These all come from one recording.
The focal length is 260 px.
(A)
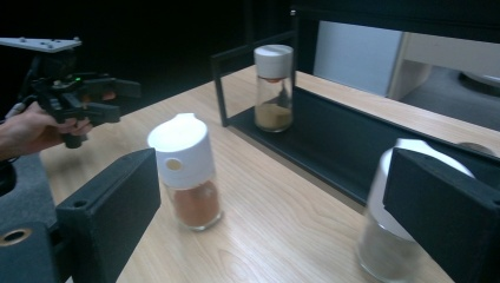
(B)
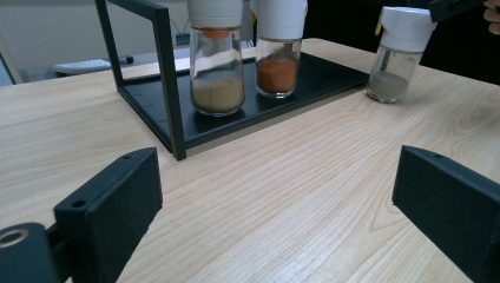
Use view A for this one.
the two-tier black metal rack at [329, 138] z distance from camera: 45.0 centimetres
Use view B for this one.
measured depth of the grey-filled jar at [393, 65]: 39.1 centimetres
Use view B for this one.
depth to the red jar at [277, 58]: 35.9 centimetres
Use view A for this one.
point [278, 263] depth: 28.7 centimetres
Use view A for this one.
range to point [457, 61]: 131.7 centimetres
